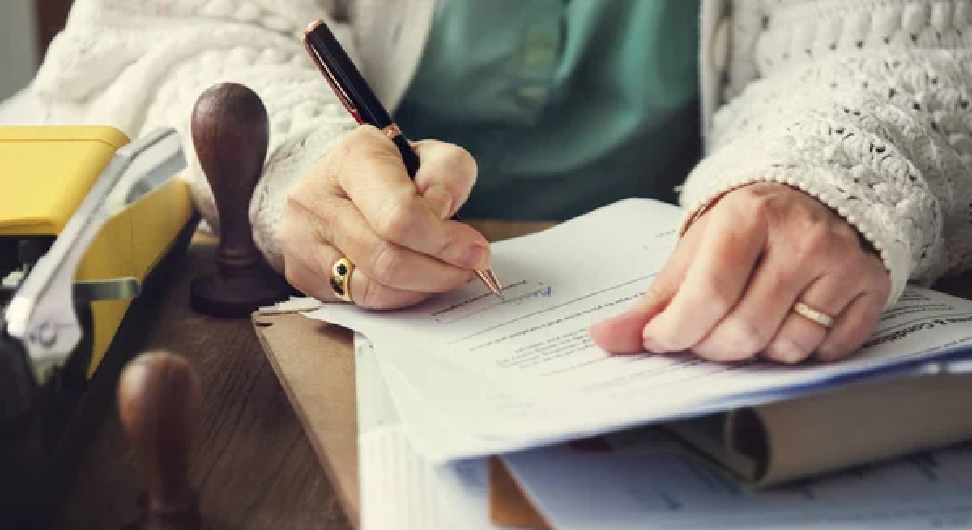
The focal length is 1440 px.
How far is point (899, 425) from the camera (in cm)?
43.8
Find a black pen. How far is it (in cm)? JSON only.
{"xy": [363, 104], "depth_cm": 57.3}
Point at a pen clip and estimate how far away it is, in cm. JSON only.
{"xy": [332, 81], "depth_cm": 57.0}
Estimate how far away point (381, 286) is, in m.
0.532
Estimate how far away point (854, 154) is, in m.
0.549
